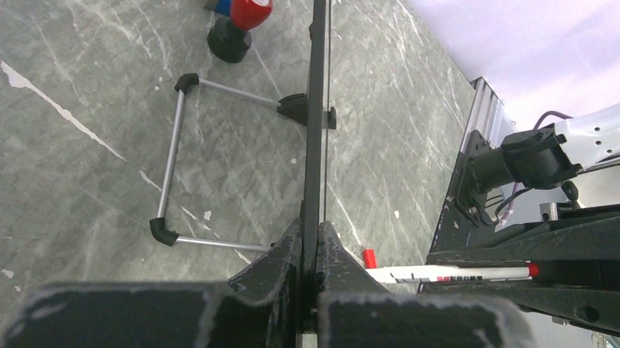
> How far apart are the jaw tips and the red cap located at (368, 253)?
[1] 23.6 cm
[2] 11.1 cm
[1]
